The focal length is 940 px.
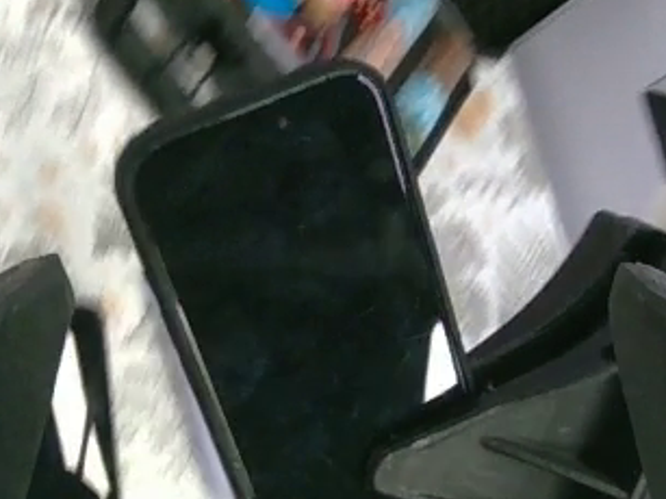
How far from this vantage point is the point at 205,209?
22.7 cm

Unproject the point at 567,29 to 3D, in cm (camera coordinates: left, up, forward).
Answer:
(-23.0, 21.6, 89.6)

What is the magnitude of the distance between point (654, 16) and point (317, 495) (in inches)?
27.85

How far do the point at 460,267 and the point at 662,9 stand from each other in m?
0.31

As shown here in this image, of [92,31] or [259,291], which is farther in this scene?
[92,31]

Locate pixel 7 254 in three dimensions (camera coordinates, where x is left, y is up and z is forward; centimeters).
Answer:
(17.0, -0.2, 49.2)

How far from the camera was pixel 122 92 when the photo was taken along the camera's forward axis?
567 mm

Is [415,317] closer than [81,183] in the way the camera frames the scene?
Yes

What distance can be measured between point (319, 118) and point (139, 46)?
361 millimetres

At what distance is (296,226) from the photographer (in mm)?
237

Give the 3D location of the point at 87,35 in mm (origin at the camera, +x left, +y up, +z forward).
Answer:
(148, 129, 555)

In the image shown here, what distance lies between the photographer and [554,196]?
0.92 meters

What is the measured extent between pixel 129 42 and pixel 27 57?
0.06m

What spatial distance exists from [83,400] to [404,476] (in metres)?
0.28

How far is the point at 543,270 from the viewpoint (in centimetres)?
87.3

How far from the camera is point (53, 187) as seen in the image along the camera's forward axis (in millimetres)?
520

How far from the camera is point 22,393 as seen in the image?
0.13 meters

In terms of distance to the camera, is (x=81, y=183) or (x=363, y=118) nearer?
(x=363, y=118)

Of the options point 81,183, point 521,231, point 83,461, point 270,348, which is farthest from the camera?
point 521,231

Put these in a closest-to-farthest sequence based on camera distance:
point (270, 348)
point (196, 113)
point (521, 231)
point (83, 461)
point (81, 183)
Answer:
point (196, 113)
point (270, 348)
point (83, 461)
point (81, 183)
point (521, 231)

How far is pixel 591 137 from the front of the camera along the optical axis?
35.50 inches

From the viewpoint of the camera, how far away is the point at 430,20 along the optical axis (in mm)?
719

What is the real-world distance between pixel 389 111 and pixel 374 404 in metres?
0.08
